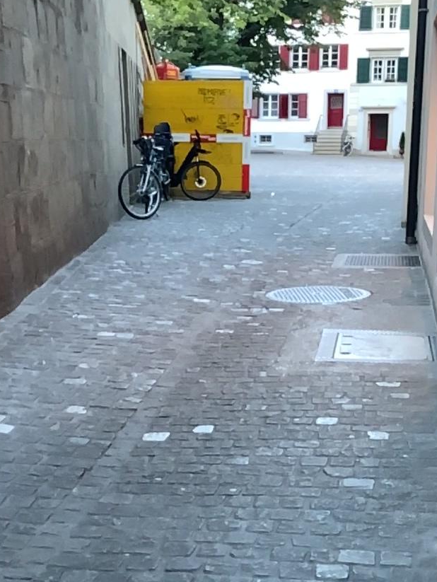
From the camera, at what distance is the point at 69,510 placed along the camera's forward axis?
3577mm

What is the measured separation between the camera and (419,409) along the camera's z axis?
460 cm

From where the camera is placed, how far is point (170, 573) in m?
3.09

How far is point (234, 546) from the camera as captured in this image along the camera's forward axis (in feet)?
10.7

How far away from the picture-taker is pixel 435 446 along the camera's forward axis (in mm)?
4130

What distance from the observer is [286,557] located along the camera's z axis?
3.17 m

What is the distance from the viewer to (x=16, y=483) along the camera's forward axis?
12.5 ft
